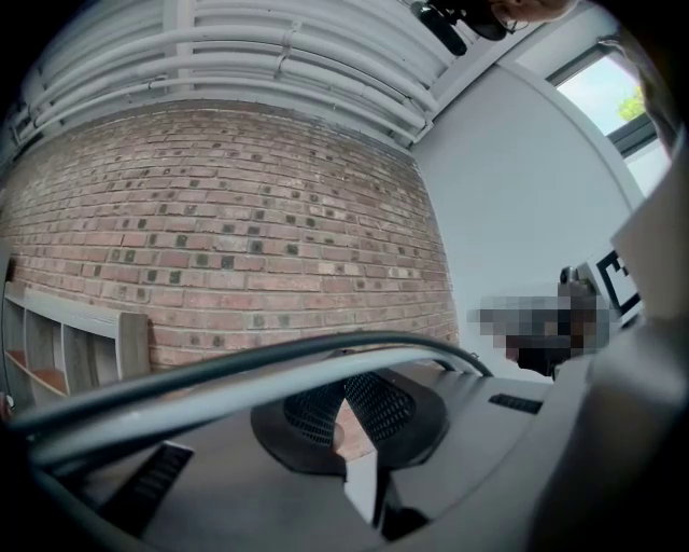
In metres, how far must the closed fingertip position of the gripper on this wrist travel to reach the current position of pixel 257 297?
0.43

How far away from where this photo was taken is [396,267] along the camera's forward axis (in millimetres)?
723

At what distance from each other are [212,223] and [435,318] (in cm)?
104.0

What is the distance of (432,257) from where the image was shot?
0.88m

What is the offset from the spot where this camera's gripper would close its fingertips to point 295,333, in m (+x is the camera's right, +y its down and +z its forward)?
(-0.154, 0.134, 0.363)

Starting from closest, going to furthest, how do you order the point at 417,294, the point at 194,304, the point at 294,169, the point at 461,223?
1. the point at 194,304
2. the point at 294,169
3. the point at 417,294
4. the point at 461,223

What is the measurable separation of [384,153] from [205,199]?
113.3 centimetres

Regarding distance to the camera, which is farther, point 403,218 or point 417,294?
point 403,218

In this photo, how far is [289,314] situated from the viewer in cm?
48.0

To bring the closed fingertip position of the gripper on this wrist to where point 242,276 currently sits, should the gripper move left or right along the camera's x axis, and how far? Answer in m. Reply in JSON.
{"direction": "left", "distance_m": 0.311}

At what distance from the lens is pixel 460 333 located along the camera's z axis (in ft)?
2.71

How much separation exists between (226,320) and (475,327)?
1164 millimetres

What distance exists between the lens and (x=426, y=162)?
3.586 ft

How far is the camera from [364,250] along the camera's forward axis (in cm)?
66.8

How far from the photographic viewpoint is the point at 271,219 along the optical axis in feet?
1.74

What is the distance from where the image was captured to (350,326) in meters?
0.56

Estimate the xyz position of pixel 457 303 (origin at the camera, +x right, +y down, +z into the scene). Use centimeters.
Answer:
(69.8, 18.7, 87.1)

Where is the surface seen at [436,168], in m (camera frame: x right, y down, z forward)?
(0.720, -0.804, 1.027)

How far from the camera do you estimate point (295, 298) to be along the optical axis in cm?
50.2

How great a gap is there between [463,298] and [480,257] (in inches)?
10.35

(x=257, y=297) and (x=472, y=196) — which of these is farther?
(x=472, y=196)

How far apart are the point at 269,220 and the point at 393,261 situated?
542 millimetres

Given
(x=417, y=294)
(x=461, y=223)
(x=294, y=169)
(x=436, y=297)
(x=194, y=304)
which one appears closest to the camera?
(x=194, y=304)

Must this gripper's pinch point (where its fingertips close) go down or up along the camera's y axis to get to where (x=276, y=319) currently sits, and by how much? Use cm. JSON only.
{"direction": "down", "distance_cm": 8.7}

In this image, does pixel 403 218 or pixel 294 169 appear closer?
pixel 294 169

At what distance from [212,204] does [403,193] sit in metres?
0.99

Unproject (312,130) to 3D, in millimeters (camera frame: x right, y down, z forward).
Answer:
(-175, -821, 756)
